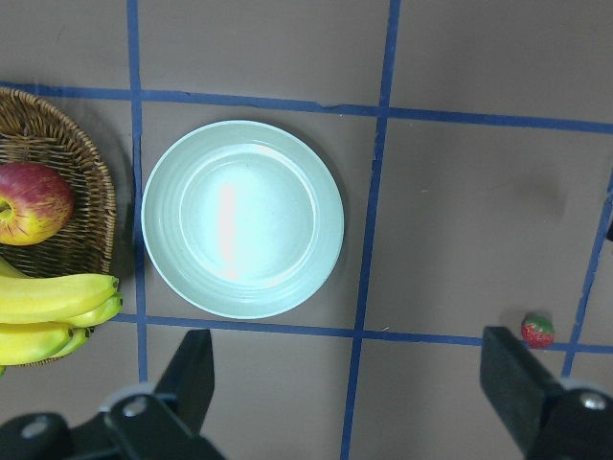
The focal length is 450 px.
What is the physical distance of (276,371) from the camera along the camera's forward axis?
0.507 meters

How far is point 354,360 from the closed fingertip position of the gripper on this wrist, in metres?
0.362

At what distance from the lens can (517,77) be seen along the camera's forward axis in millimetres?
422

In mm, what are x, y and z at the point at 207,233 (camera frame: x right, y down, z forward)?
(-109, 5, 456)

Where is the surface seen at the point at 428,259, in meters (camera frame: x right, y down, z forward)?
(0.120, 0.032, 0.470)

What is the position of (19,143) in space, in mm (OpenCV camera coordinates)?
(-290, -84, 439)

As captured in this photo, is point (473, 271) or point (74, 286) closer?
point (74, 286)

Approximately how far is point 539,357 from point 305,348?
26.3cm

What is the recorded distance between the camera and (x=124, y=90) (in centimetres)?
42.9

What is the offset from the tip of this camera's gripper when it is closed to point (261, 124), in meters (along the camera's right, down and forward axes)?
(-0.060, -0.135, 0.253)

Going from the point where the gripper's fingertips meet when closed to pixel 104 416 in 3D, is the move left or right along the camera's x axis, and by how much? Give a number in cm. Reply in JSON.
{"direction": "left", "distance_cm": 5.7}

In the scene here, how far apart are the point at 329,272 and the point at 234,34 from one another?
243mm

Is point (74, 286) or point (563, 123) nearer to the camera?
point (74, 286)

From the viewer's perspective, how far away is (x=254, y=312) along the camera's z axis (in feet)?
1.517

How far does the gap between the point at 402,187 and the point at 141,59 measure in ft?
0.918

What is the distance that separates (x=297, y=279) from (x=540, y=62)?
313 mm

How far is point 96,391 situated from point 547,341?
19.75 inches

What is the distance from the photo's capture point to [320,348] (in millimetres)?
499

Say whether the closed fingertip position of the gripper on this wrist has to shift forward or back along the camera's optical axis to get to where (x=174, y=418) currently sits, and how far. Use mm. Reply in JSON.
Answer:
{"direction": "back", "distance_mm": 60}

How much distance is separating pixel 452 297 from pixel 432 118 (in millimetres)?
190

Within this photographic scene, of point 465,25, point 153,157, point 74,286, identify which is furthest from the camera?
point 153,157

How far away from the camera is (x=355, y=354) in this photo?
1.641 ft

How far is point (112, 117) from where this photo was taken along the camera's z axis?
0.436m

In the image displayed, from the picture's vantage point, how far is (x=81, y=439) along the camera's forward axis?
9.7cm

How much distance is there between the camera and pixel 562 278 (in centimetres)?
47.5

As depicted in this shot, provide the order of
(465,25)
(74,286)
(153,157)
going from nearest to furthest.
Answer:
(74,286) < (465,25) < (153,157)
